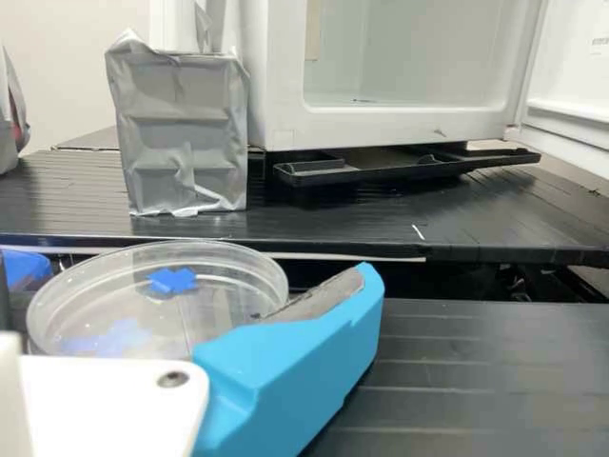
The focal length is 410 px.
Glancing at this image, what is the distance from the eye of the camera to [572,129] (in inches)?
14.49

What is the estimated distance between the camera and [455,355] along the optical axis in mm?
156

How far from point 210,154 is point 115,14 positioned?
1.648 feet

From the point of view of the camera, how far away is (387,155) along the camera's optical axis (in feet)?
1.472

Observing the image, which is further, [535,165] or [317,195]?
[535,165]

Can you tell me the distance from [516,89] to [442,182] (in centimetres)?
14.6

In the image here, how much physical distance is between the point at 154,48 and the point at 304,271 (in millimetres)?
174

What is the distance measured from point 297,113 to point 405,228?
131mm

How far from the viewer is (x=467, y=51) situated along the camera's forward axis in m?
0.506

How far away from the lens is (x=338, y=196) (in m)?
0.368

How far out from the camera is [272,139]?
1.112 ft

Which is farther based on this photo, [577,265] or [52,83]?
[52,83]

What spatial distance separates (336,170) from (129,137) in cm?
15.5

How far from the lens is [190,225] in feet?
0.965

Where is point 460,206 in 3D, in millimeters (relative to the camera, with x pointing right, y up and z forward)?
(129, 19, 354)

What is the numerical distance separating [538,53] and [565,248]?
0.258 m

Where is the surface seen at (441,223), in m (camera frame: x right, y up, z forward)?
(0.099, 0.004, 0.311)

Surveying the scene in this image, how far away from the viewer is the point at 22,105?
0.463 metres

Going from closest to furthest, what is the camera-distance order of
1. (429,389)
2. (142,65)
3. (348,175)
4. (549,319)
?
(429,389) → (549,319) → (142,65) → (348,175)

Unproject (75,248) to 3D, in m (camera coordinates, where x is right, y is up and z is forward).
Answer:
(-0.150, -0.013, 0.270)

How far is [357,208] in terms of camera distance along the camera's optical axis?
336 millimetres

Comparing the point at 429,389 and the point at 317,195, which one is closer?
the point at 429,389

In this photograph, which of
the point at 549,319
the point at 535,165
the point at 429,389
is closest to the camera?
the point at 429,389
